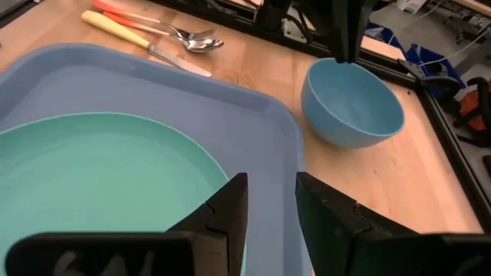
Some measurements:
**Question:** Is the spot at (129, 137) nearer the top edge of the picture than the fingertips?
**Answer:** Yes.

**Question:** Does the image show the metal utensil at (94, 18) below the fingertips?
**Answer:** No.

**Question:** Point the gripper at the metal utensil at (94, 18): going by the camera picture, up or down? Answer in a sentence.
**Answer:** In my own camera frame, to point at the metal utensil at (94, 18) I have to go up.

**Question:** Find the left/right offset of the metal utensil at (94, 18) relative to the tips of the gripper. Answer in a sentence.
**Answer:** The horizontal offset in the image from the tool tip to the metal utensil at (94, 18) is 24.4 cm to the left.

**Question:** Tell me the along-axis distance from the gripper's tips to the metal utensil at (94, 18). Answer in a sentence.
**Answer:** The along-axis distance from the fingertips to the metal utensil at (94, 18) works out to 31.8 cm.

